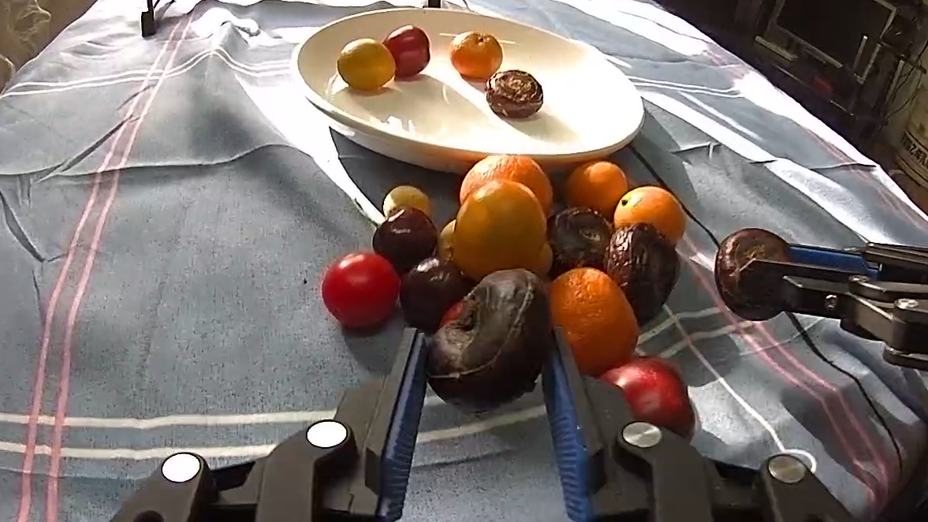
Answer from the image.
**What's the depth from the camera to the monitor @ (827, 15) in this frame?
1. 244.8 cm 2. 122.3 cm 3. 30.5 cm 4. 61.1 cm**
2. 122.3 cm

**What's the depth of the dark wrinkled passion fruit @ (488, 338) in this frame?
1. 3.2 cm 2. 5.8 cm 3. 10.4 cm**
3. 10.4 cm

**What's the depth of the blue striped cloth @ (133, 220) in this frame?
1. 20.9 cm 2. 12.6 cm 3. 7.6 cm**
1. 20.9 cm

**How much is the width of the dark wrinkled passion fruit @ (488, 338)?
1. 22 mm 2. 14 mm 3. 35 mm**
3. 35 mm

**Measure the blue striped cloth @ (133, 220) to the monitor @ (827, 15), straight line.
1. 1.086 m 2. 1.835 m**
2. 1.835 m

